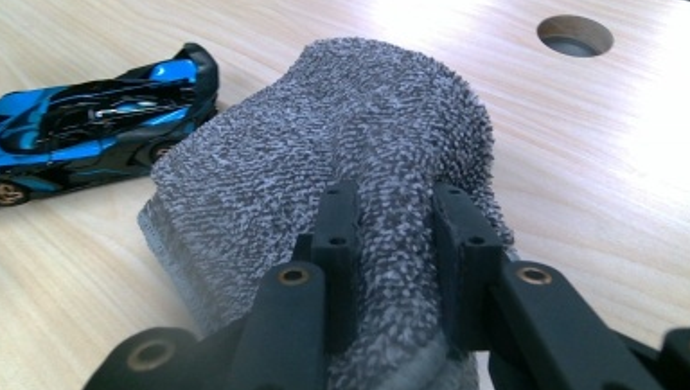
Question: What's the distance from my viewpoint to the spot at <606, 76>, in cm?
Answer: Approx. 23.7 cm

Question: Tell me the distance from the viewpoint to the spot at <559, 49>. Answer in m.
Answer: Approx. 0.275 m

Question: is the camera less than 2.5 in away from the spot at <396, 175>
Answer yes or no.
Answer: No

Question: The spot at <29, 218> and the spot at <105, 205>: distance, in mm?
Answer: Approx. 39 mm

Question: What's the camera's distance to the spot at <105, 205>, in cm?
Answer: Approx. 21.0 cm

